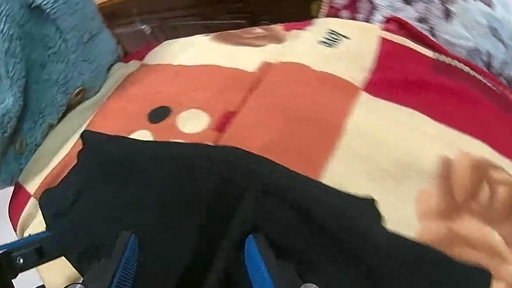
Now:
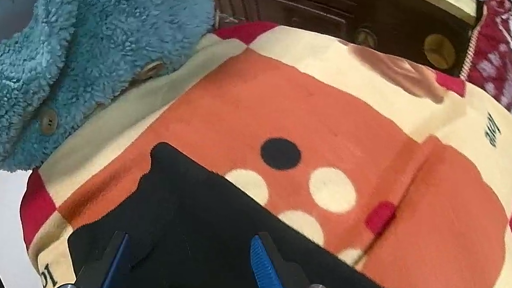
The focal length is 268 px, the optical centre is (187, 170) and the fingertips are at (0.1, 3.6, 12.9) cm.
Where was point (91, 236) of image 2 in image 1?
[49, 196]
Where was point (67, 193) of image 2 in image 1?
[37, 184]
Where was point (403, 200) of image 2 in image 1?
[241, 106]
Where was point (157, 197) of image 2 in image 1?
[86, 158]
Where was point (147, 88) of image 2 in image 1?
[80, 108]
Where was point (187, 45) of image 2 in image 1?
[98, 72]
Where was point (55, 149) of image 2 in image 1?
[27, 162]
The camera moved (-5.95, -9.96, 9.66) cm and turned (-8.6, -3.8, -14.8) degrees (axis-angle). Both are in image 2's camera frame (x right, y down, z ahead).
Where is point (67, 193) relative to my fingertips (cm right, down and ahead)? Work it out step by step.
Same point in image 1: (37, 184)
Lens distortion: too large to triangulate
Depth ≈ 22.9 cm
Right of the camera ≈ -11.0 cm
Down from the camera ≈ 2.1 cm
Offset = (right, down, depth) - fingertips = (-11.0, 2.1, 22.9) - (0.1, 3.6, 12.9) = (-11.1, -1.5, 10.0) cm
Would the fingertips close on that exact spot? no
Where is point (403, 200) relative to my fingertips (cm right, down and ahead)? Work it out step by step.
Same point in image 1: (241, 106)
Lens distortion: too large to triangulate
Depth ≈ 13.5 cm
Right of the camera ≈ 14.4 cm
Down from the camera ≈ 2.0 cm
Offset = (right, down, depth) - fingertips = (14.4, 2.0, 13.5) - (0.1, 3.6, 12.9) = (14.3, -1.6, 0.6) cm
Would the fingertips close on that exact spot? no
